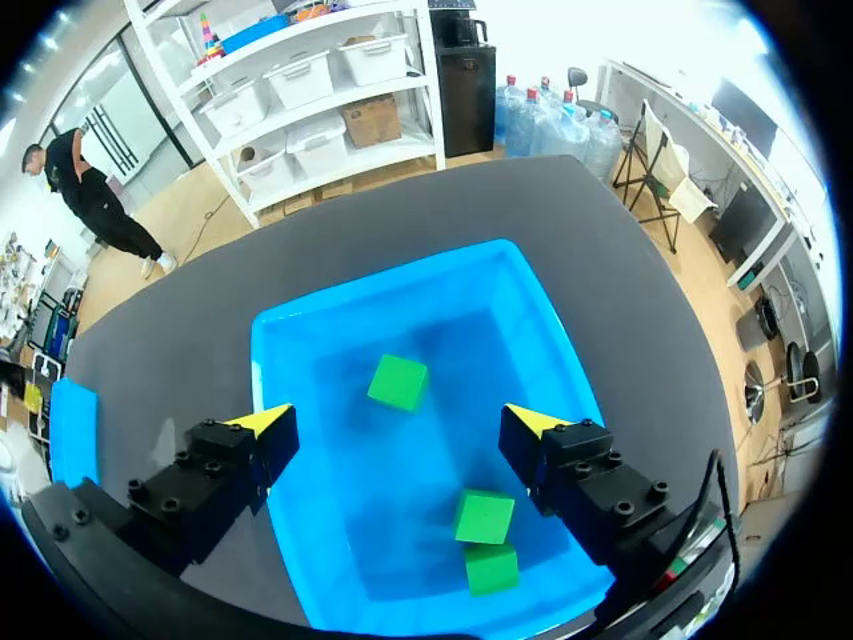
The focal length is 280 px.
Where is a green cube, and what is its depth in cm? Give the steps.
Location: (397, 386)
Endpoints: (375, 374), (423, 390)
Span in pixels = √((423 − 375)² + (390 − 374)²) = 51 px
Physical span ≈ 3.1 cm
Depth = focal length × physical span / span in pixels = 280 × 3.1 / 51 = 17.0 cm
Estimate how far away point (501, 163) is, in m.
0.305
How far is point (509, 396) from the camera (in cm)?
18.1
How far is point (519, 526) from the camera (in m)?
0.138
